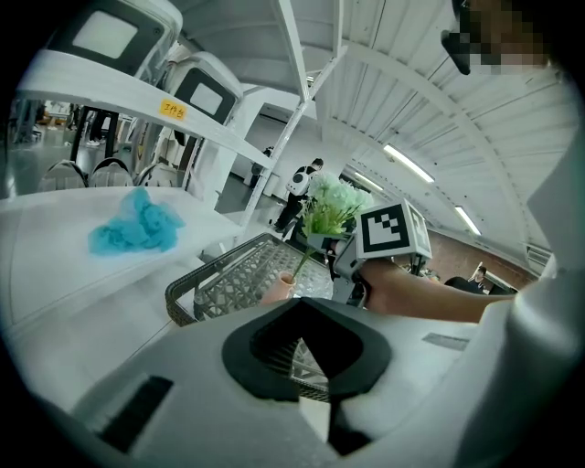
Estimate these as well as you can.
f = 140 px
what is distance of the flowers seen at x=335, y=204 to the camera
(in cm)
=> 22.4
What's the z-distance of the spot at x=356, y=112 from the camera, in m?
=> 2.122
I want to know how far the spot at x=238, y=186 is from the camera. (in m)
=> 3.439
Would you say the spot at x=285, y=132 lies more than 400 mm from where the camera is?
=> Yes.
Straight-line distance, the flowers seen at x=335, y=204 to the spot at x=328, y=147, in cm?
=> 459.7
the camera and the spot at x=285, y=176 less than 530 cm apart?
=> Yes.
